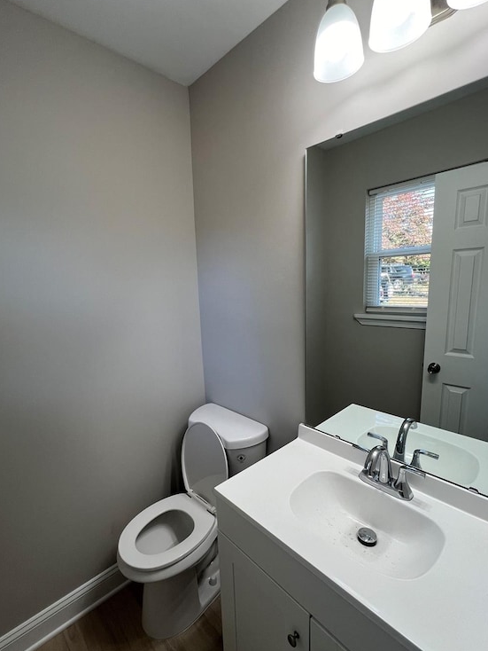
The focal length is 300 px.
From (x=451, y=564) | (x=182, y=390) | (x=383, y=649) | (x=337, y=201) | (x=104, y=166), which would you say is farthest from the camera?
(x=182, y=390)

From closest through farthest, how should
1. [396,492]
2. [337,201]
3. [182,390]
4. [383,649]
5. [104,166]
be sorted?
1. [383,649]
2. [396,492]
3. [337,201]
4. [104,166]
5. [182,390]

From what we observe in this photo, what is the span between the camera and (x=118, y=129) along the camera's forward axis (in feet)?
4.59

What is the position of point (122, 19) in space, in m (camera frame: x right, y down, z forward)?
(-0.46, -1.17, 1.21)

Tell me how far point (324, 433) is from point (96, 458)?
106 cm

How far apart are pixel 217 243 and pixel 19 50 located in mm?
987

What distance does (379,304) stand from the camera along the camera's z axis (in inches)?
40.3

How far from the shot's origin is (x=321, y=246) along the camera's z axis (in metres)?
1.15

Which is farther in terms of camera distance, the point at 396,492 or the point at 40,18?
the point at 40,18

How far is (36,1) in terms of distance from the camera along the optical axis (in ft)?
3.70

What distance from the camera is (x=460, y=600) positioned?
0.58m

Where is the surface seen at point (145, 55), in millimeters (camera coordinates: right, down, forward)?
(-436, -1200, 1396)

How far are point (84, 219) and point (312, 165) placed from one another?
38.0 inches

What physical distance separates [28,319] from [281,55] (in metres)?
1.42

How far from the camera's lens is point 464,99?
0.82 m

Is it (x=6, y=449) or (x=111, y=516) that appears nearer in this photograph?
(x=6, y=449)

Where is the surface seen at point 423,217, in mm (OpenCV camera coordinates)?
(545, -324, 909)

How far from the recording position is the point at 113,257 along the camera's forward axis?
1408 mm

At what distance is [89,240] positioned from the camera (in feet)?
4.37

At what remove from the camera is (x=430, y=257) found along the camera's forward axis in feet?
2.95

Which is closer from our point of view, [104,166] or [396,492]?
[396,492]

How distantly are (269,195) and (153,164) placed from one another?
0.64 metres

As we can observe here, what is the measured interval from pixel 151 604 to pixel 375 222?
1.79m
